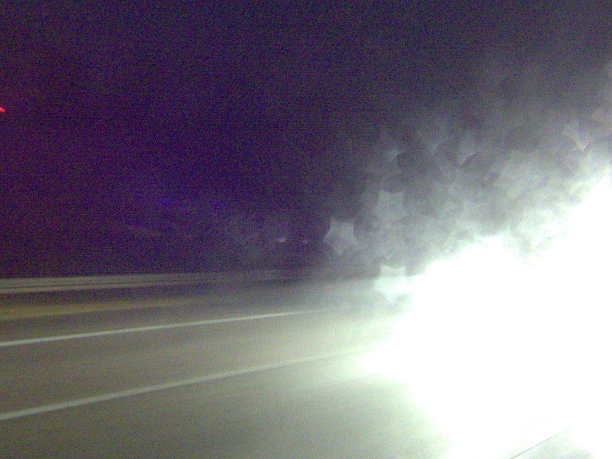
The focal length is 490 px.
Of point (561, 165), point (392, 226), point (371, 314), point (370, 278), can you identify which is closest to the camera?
point (371, 314)

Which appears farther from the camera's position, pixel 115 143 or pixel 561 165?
pixel 561 165

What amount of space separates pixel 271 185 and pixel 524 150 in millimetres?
35639

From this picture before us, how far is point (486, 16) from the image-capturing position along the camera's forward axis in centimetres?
114

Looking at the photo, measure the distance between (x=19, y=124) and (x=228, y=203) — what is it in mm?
8552

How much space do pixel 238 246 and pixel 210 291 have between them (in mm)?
5097

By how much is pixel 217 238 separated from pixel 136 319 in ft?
32.7

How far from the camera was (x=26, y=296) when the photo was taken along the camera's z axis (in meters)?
13.1

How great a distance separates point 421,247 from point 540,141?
1912cm

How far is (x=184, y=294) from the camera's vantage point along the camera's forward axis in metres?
13.7

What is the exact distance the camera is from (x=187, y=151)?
71.1ft

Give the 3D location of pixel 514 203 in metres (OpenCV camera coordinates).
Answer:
(15.04, -1.77, 34.31)

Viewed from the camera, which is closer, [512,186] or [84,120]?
[84,120]

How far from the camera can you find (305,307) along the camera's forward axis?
11.6 metres

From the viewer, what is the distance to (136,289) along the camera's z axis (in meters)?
15.0

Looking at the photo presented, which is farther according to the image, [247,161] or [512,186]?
[512,186]

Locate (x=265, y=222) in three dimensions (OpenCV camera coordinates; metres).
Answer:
(-1.85, -0.28, 22.42)

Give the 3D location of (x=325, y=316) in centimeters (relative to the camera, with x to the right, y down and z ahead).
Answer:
(42, 176, 1021)

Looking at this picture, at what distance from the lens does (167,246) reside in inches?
707

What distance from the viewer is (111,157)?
2028cm

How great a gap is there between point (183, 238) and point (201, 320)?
413 inches

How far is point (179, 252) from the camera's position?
18535 mm

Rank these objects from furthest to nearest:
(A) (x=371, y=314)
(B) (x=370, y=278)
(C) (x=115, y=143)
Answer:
(B) (x=370, y=278) > (C) (x=115, y=143) > (A) (x=371, y=314)
